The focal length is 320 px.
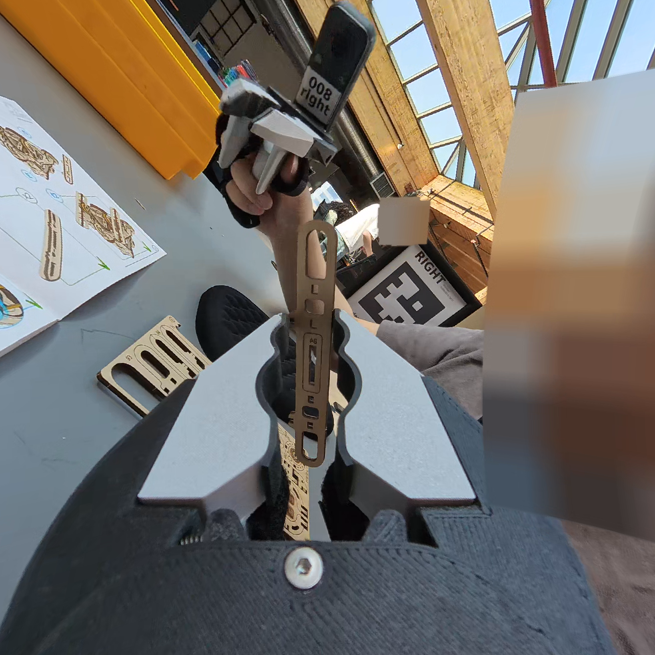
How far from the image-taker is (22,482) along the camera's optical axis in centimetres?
10.3

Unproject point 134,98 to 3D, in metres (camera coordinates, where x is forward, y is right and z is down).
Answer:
(0.351, -0.208, -0.244)

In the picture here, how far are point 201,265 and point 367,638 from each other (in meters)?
0.35

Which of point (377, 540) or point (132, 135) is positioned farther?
point (132, 135)

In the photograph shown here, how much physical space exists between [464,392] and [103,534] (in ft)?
1.40

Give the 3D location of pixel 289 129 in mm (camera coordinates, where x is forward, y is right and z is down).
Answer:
(227, -27, -134)

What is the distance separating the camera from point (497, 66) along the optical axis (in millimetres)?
3707

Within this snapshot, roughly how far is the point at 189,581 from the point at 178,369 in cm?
17.2

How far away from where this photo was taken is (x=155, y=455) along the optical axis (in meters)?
0.07

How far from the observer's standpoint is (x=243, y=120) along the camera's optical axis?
24.8 cm

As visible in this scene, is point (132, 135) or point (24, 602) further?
point (132, 135)

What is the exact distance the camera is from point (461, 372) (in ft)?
1.45

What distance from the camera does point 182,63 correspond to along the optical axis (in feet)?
1.61

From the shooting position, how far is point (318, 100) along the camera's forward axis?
1.046 feet

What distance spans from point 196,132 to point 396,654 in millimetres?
460

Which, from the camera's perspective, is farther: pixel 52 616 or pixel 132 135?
pixel 132 135

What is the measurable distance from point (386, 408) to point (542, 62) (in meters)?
5.33

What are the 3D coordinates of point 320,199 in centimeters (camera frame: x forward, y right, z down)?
(453.1, -12.0, -173.1)

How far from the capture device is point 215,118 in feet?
1.23

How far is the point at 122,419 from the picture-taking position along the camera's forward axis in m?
0.15

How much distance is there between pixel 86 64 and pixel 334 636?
484 mm
